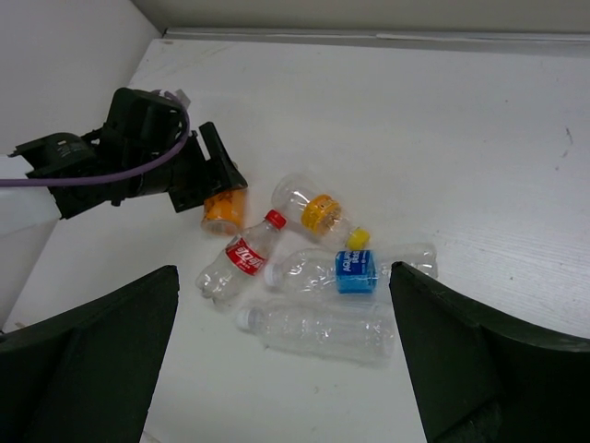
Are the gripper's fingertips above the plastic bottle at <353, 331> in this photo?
yes
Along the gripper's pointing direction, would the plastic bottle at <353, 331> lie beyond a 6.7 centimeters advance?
yes
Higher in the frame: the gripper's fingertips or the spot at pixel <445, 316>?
the gripper's fingertips
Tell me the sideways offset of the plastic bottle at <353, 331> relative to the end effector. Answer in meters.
0.080 to the right
